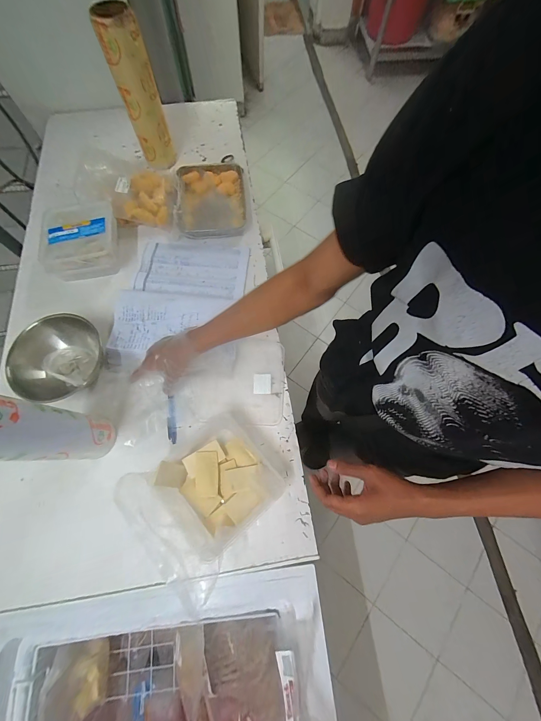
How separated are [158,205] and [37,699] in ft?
3.735

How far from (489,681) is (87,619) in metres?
1.507

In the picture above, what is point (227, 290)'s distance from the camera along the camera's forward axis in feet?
2.345

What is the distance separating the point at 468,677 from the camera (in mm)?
1069

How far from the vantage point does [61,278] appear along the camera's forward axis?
71.2 centimetres

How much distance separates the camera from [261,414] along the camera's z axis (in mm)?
612

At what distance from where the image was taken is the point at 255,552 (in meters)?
0.523

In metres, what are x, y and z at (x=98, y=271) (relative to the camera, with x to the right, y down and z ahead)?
(-0.451, -0.235, 0.714)

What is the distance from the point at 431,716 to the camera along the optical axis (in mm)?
1039

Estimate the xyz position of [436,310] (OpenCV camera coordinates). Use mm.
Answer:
(145, -44, 238)

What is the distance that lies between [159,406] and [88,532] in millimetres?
275

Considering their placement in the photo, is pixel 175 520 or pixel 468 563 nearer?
pixel 175 520

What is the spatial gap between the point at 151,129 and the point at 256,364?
29.53 inches

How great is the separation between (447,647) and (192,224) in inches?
73.45

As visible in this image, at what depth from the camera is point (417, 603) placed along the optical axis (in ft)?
3.887

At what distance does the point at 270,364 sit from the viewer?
0.654 meters

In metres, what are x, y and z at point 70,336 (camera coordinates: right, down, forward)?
(-0.457, -0.056, 0.621)

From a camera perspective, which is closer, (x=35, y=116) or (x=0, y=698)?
(x=0, y=698)

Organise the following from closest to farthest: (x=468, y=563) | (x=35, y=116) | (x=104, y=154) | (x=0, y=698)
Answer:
1. (x=0, y=698)
2. (x=104, y=154)
3. (x=35, y=116)
4. (x=468, y=563)

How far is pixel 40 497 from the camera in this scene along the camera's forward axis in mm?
554

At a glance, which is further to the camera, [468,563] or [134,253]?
[468,563]

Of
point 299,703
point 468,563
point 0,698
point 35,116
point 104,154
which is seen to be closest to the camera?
point 299,703

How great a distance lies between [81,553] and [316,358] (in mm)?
1191
